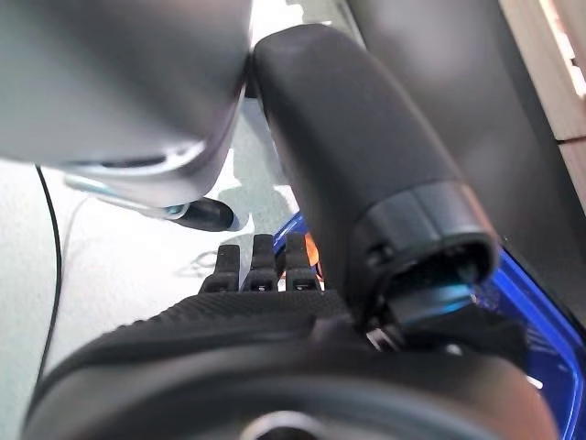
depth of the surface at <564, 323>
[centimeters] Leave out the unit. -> 32.4
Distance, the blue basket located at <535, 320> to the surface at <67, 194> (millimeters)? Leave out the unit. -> 786
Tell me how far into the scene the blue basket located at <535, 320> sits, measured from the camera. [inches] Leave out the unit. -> 13.2
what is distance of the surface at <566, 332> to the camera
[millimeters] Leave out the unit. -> 328
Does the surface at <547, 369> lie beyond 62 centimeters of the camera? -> no
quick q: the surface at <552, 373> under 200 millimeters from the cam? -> no
